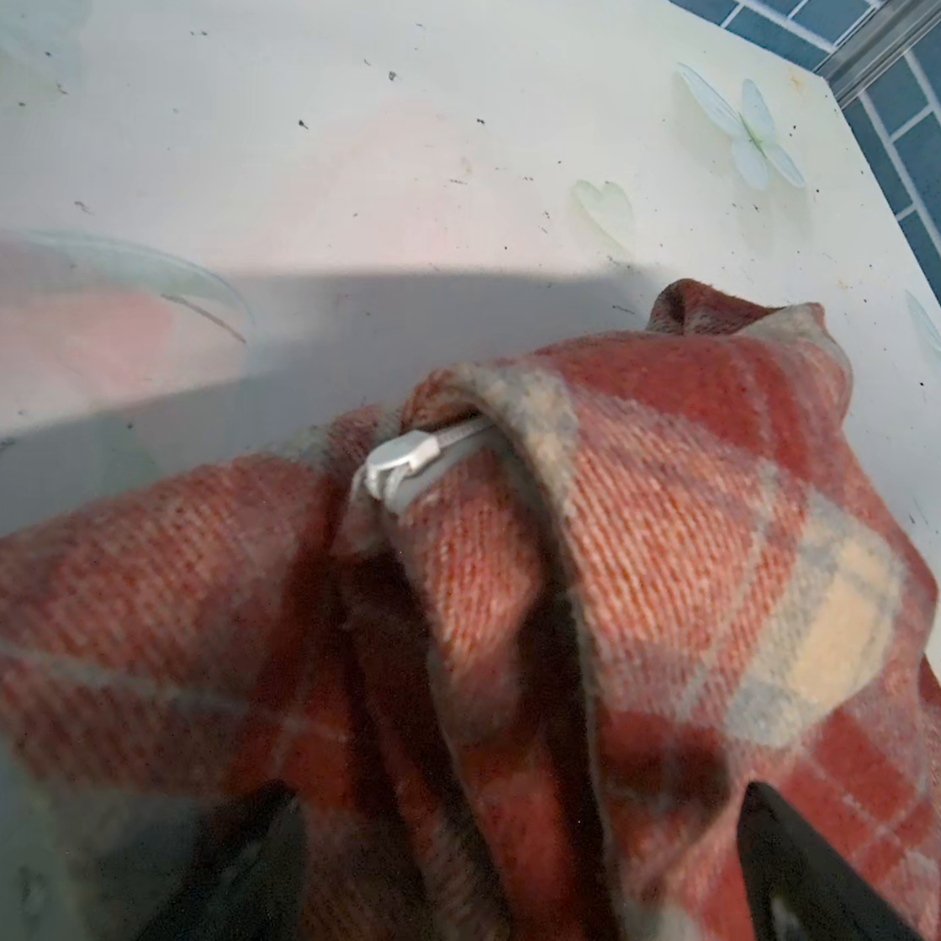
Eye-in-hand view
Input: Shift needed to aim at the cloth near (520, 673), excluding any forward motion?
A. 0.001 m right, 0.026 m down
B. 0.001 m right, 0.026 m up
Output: B
